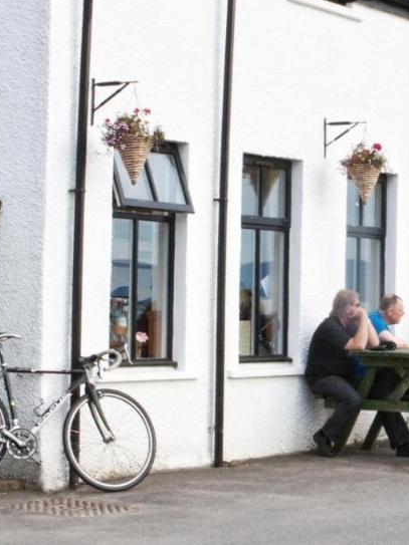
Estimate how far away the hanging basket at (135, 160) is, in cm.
1260.9
